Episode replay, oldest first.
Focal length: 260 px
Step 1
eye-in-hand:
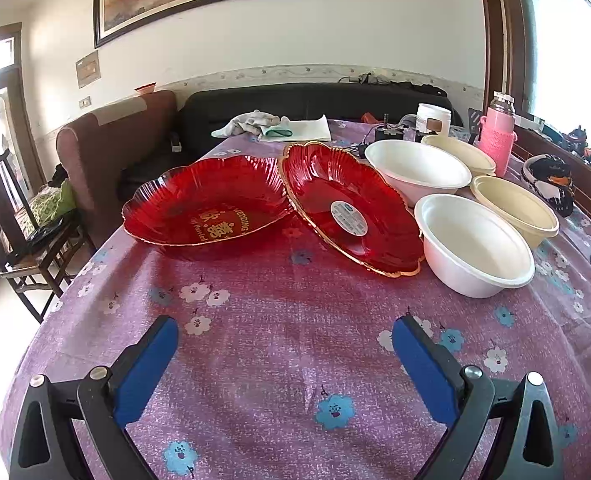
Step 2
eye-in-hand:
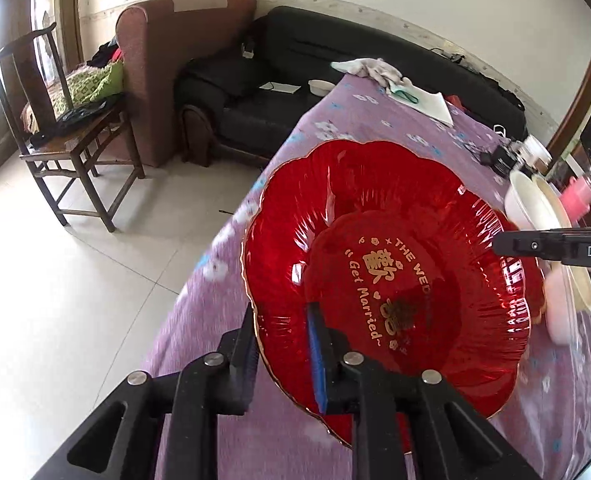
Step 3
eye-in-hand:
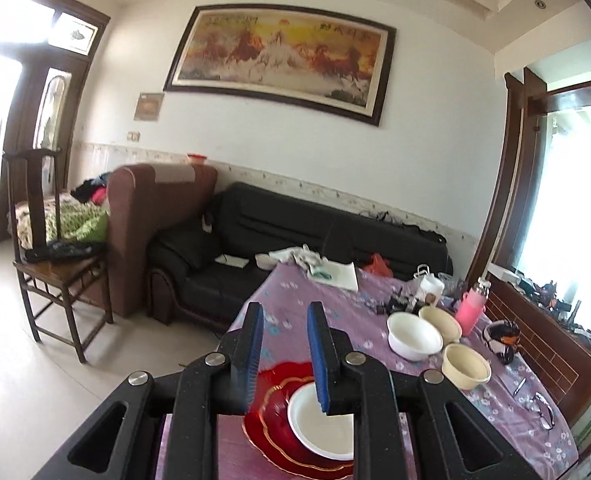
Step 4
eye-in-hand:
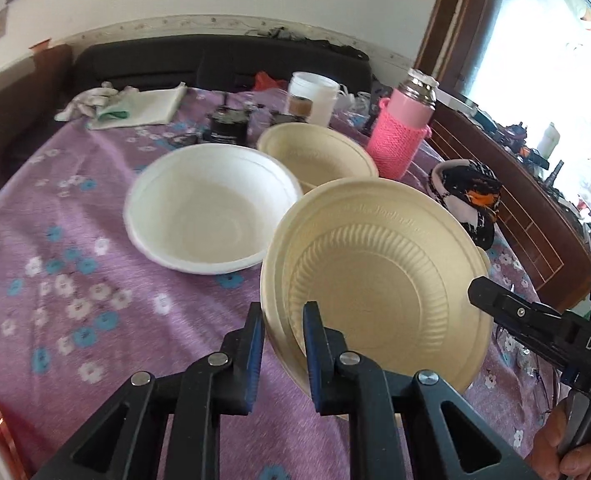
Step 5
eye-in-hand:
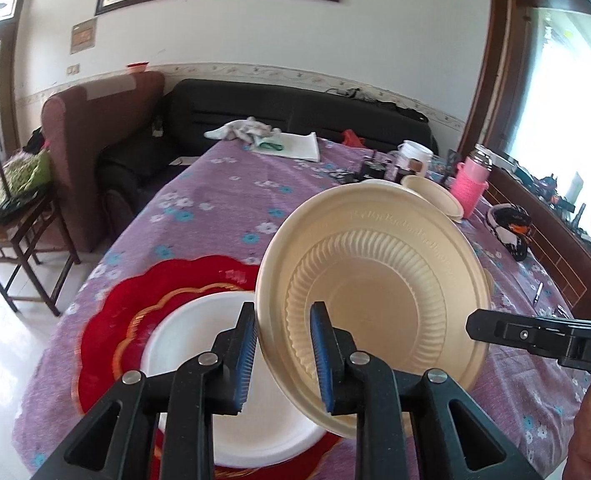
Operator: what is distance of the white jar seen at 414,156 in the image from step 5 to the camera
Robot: The estimated depth of the white jar seen at 414,156 in the image from step 5 from the camera is 22.4 inches.
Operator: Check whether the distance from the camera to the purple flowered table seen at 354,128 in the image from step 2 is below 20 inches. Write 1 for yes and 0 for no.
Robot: 1
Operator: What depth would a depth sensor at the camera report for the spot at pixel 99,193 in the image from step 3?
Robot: The z-distance from the camera to the spot at pixel 99,193 in the image from step 3 is 72.7 inches.
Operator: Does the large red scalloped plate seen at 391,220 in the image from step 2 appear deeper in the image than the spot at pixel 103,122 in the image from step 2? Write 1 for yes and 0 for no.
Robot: 0
